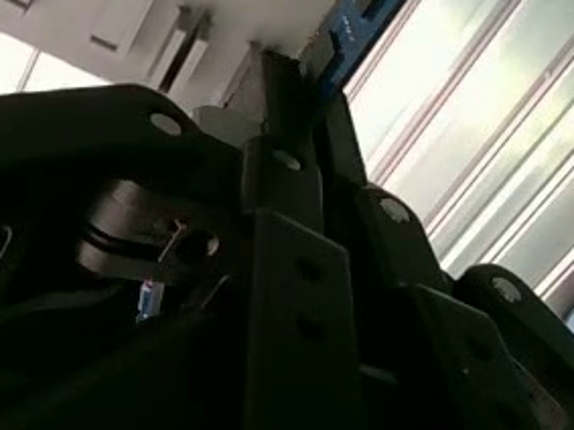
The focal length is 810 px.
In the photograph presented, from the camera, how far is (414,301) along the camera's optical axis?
103 millimetres

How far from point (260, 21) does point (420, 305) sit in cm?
27.4

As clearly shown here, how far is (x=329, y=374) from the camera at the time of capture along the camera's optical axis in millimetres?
82

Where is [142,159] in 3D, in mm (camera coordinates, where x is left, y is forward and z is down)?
(19, 107, -8)

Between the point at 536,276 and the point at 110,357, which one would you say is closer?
the point at 110,357

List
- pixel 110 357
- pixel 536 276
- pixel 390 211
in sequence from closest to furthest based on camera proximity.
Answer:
1. pixel 110 357
2. pixel 390 211
3. pixel 536 276

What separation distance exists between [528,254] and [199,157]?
0.357 m

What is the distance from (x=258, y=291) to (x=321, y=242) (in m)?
0.016

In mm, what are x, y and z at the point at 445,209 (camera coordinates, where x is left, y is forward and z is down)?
(-82, 426, -3)

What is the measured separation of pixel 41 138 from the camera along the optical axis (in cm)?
9.7

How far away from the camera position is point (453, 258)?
44.4 centimetres

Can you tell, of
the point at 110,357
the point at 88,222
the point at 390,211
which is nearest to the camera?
the point at 110,357

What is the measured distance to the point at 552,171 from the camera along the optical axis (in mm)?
414

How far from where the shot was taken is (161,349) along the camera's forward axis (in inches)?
3.27

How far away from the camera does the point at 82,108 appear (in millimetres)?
105

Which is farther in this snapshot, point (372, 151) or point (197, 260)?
point (372, 151)

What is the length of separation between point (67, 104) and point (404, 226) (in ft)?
0.181

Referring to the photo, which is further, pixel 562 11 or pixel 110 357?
pixel 562 11

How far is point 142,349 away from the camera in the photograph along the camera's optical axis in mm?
82

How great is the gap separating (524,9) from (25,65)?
0.232m

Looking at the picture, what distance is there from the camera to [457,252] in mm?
442

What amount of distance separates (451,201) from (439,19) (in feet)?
0.331

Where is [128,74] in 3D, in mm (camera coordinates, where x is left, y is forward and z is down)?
(74, 367, -66)
